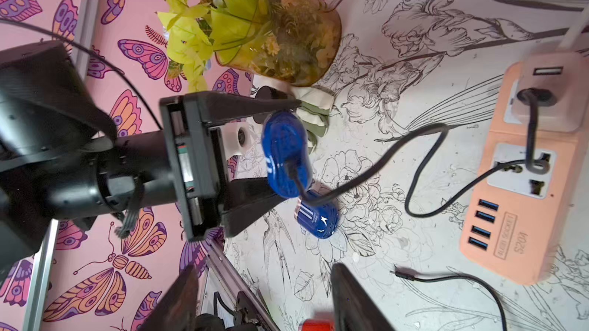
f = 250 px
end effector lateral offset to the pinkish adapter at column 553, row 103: right: 174 mm
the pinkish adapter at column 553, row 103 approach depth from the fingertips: 82 mm
